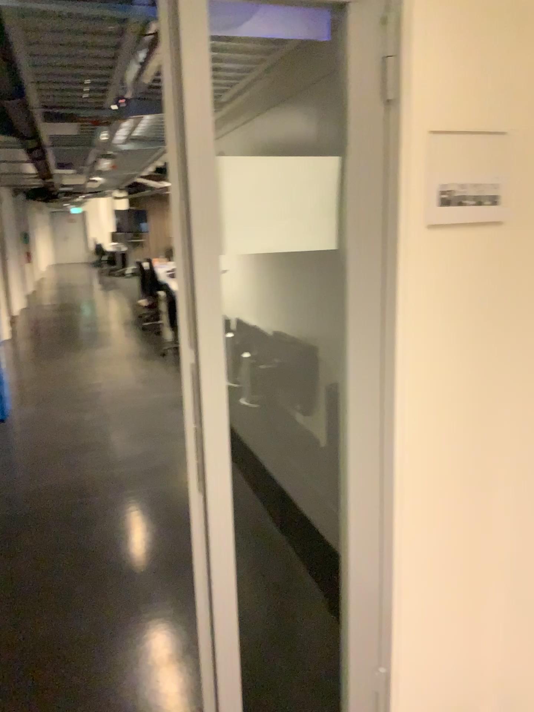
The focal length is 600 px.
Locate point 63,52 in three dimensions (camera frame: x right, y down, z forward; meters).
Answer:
(-0.71, -1.04, 2.10)

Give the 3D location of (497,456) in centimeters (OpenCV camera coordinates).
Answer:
(61, 28, 155)

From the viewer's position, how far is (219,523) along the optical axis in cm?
142

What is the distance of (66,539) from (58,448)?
1.23m

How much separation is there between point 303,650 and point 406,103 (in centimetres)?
184

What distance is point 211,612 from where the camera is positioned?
1486 mm

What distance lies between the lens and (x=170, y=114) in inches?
49.8

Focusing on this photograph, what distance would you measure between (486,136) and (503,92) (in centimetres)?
10

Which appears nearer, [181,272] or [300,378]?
[181,272]

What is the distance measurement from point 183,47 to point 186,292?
0.50 m

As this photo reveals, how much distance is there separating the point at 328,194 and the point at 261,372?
1.68 m

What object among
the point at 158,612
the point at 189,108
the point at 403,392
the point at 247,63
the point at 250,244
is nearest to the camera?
the point at 189,108

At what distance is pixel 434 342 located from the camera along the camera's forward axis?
1.51 metres

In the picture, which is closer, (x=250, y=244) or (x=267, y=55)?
(x=250, y=244)

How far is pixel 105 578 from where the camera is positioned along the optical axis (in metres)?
2.60

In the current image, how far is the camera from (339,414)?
4.99ft

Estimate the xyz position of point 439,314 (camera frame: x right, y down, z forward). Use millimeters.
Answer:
(437, -85, 1499)

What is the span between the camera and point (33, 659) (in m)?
2.13

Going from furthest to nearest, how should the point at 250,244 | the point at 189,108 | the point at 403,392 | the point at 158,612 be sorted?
1. the point at 158,612
2. the point at 403,392
3. the point at 250,244
4. the point at 189,108

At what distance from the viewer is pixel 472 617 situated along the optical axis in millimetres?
1716

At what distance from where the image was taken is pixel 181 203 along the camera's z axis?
1310 millimetres

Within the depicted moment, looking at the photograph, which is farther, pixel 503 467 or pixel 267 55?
pixel 267 55

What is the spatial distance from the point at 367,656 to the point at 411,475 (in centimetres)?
52
